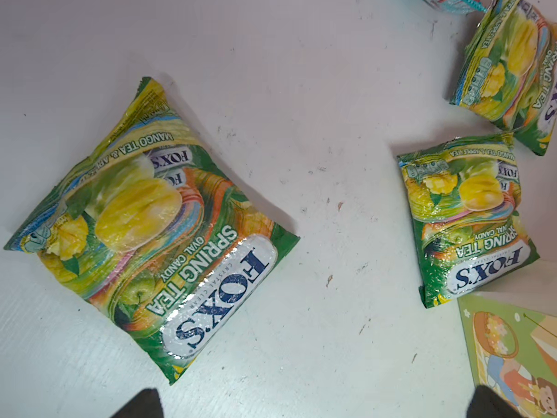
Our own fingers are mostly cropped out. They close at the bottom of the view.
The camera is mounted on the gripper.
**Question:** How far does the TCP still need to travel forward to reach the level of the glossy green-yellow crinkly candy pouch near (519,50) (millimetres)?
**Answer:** 283 millimetres

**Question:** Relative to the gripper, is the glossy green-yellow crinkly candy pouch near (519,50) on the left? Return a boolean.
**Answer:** false

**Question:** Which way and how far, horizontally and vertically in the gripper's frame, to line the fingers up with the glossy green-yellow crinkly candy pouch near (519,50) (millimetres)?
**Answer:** right by 211 millimetres, up by 102 millimetres

